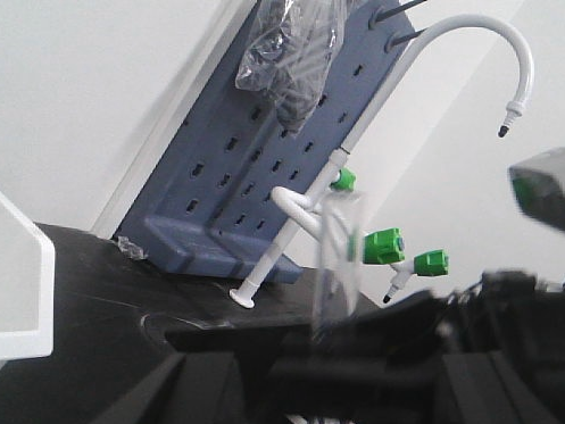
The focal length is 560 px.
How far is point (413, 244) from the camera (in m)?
1.45
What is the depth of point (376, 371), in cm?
25.5
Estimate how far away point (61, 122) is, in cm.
63.0
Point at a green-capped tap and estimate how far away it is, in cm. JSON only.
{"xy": [384, 244], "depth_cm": 65.4}
